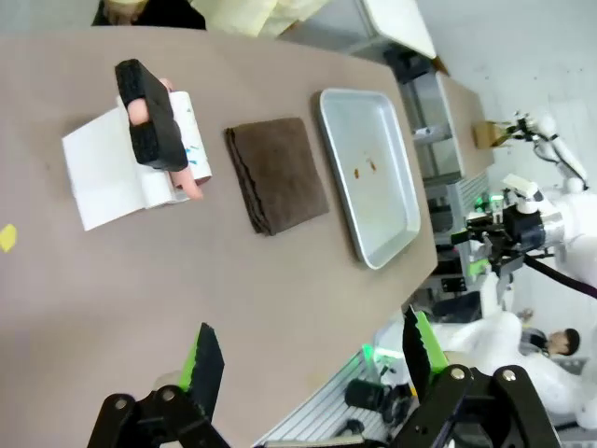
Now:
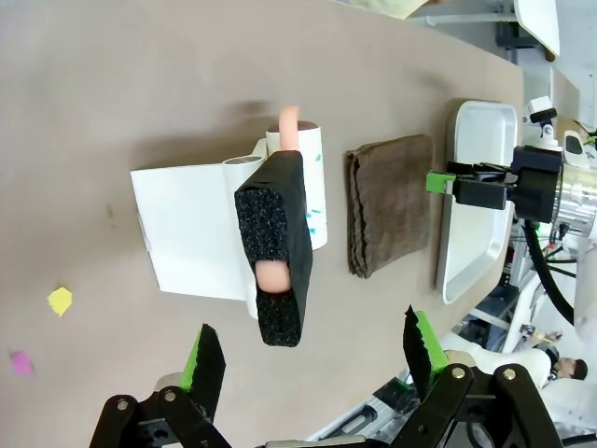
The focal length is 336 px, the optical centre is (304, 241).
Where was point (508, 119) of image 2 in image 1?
[383, 105]
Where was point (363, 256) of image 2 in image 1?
[261, 212]
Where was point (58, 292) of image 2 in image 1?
[6, 230]
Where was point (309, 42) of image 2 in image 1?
[180, 56]
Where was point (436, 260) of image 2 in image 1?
[347, 231]
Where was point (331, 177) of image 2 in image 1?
[215, 148]
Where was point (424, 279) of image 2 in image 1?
[341, 246]
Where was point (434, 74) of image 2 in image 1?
[292, 73]
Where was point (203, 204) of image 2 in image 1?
[109, 140]
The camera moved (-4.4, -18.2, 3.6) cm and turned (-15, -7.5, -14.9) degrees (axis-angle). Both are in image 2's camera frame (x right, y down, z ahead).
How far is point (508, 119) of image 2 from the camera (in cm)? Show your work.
Same point in image 1: (383, 105)
Lens distortion: too large to triangulate
Depth by eye ≈ 60.0 cm
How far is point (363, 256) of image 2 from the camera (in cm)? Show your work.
Same point in image 1: (261, 212)
Lens distortion: small
Without the rotation = (261, 212) rotated by (15, 7.5, 14.9) degrees = (325, 115)
Parallax in y = 115 − 256 = -141 px
Pixels from centre = 115 − 241 = -126 px
Depth = (focal length × move down − pixels from centre × move ahead) ÷ parallax = (336 × (-18.2) − (-126) × 3.6) ÷ (-141) = (-6115.2 − (-453.6)) ÷ (-141) = -5661.6 ÷ (-141) = 40.2 cm
